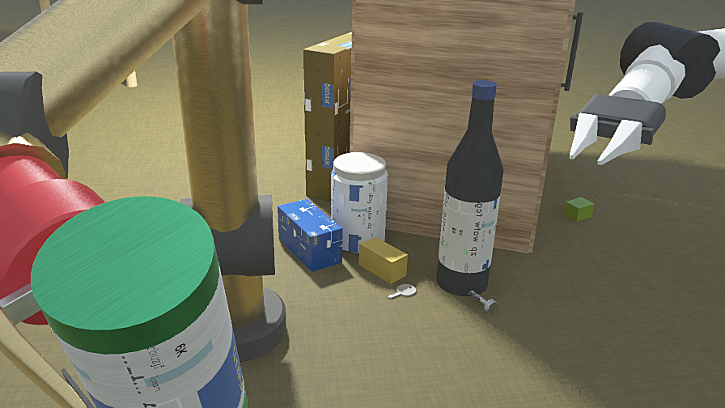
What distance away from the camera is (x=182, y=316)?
0.225 metres

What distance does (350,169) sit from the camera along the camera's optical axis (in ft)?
3.046

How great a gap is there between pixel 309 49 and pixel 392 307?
460 millimetres

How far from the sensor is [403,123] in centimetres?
96.8

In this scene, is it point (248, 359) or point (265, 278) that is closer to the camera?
point (248, 359)

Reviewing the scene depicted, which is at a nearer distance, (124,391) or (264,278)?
(124,391)

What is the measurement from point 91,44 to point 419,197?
0.641m

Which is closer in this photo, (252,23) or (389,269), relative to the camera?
(389,269)

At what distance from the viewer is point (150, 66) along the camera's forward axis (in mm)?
1976

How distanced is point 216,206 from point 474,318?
38.5 cm

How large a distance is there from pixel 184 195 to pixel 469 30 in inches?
23.79

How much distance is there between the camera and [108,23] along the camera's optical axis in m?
0.466

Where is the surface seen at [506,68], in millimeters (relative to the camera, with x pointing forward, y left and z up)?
(886, -206, 194)

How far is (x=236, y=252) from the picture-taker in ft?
2.289

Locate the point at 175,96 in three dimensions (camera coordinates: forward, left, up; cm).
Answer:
(170.0, 51.5, 29.5)

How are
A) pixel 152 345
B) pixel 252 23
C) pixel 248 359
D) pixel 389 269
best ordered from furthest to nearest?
pixel 252 23 > pixel 389 269 > pixel 248 359 > pixel 152 345

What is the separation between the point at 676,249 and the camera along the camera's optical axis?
40.22 inches

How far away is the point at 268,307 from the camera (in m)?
0.795

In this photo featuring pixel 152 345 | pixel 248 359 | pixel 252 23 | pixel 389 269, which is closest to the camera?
pixel 152 345

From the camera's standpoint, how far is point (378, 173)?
0.934m

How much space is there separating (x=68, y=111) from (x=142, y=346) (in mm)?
287

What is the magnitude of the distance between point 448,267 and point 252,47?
1.613 meters

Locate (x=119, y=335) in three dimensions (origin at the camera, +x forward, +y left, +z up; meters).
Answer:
(0.215, 0.084, -0.046)
